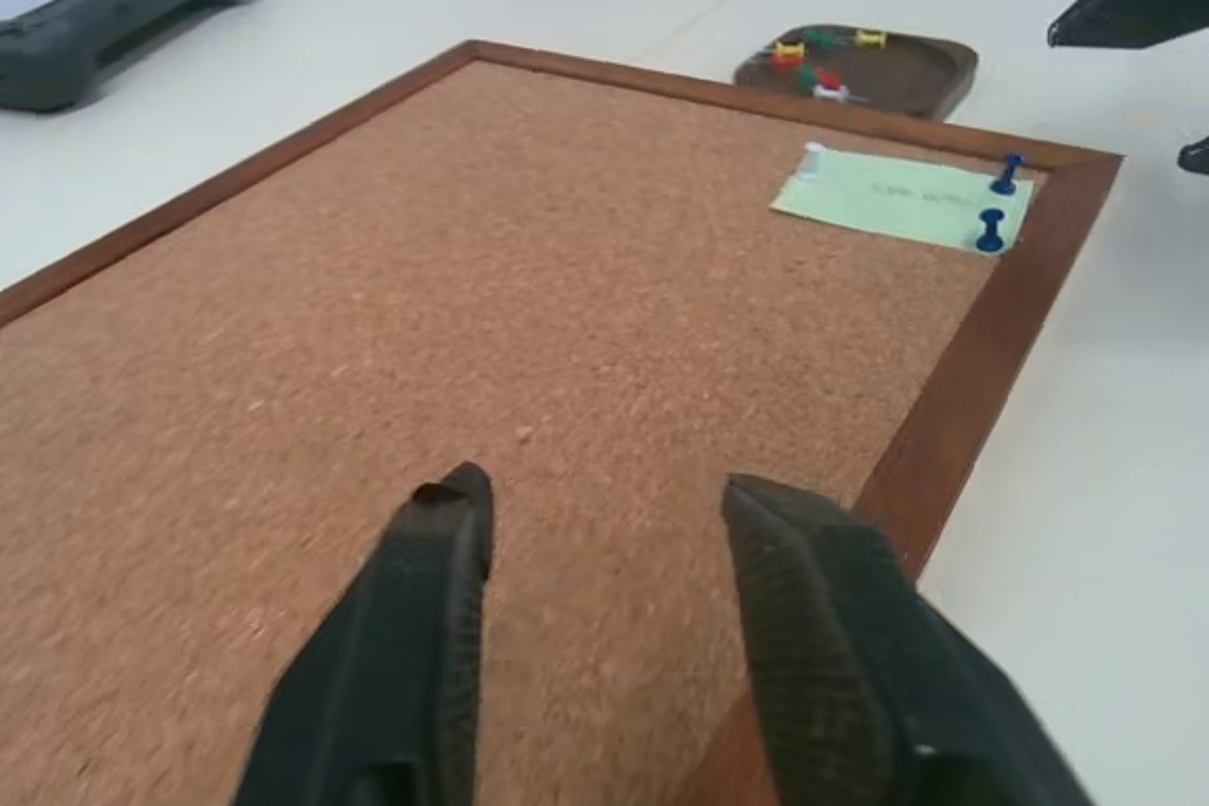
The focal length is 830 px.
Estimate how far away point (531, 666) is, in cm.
16.4
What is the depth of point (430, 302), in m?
0.257
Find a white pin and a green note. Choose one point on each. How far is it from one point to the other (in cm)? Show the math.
White pin: pixel (811, 164), depth ≈ 29.9 cm
Green note: pixel (912, 199), depth ≈ 27.6 cm
Gap across the image ≈ 3.3 cm
Depth gap = 29.9 − 27.6 = 2.3 cm
Straight-line distance = √(gap across the image² + depth gap²) = √(3.3² + 2.3²) = 4.0 cm
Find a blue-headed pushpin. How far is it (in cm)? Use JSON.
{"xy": [1002, 185], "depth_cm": 27.1}
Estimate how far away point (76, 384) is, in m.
0.245
